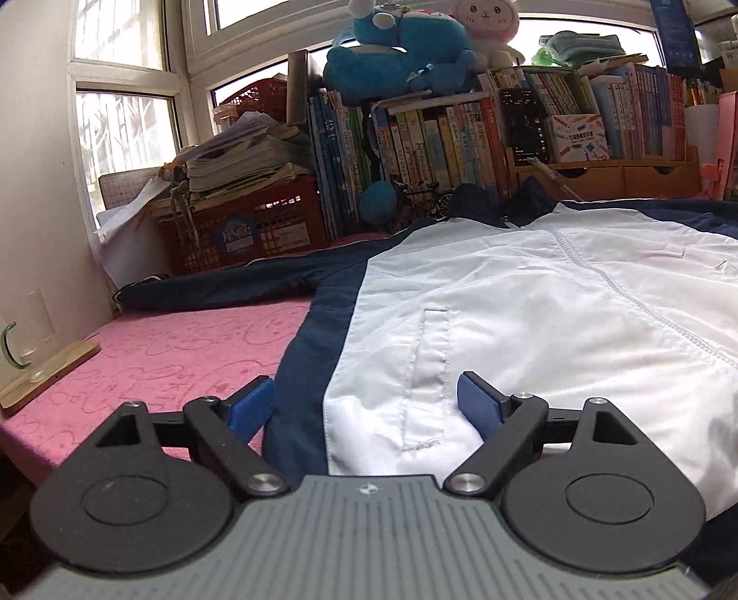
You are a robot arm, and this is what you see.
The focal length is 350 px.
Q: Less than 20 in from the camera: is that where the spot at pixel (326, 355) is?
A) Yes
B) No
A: A
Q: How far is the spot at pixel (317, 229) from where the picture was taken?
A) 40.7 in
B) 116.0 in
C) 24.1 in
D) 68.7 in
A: C
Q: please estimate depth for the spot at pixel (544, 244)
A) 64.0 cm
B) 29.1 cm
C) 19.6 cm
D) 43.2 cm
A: B
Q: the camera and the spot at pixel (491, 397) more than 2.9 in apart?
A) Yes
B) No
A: A
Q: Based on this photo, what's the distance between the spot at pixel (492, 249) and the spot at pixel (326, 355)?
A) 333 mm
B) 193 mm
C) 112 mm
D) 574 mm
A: B
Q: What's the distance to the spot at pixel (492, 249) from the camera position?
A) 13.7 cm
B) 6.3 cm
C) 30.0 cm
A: C
